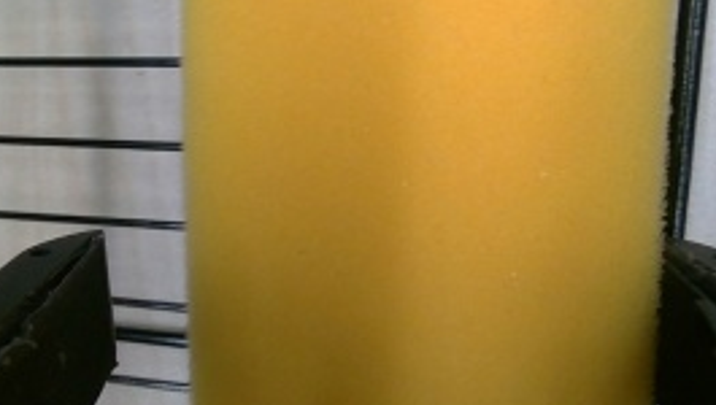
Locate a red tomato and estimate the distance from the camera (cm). I can't find the red tomato in this picture.
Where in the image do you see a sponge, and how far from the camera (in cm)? (420, 214), 8.5 centimetres
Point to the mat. I can't tell, because I don't see any mat.
